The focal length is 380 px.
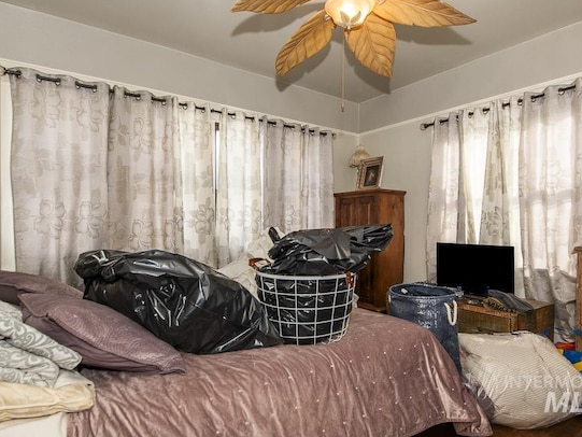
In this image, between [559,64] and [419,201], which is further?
[419,201]

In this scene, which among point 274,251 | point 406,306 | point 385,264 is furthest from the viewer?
point 385,264

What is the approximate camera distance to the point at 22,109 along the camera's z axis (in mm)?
2908

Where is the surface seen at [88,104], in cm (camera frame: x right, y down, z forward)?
(-165, -93, 315)

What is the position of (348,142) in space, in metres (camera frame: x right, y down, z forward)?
(0.74, -0.98, 4.81)

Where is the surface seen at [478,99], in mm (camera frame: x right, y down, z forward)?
(1822, -1155, 3566)

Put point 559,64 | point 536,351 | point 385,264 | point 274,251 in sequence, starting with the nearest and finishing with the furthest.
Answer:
point 274,251 < point 536,351 < point 559,64 < point 385,264

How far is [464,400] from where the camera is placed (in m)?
1.56

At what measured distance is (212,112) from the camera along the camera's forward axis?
3.78 m

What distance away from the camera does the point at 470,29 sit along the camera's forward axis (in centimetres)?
304

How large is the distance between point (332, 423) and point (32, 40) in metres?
3.46

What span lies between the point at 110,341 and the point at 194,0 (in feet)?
8.44

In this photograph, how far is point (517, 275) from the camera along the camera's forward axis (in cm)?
318

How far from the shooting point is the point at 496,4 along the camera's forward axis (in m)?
2.69

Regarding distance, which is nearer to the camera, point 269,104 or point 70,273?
point 70,273

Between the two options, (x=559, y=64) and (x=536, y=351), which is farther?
(x=559, y=64)

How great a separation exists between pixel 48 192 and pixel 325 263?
103 inches

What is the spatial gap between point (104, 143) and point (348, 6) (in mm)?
2346

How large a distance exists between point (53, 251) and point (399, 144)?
11.7ft

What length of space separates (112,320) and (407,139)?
3.82 metres

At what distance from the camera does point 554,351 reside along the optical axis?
228cm

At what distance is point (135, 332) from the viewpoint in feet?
3.80

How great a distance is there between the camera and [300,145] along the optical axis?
429 cm
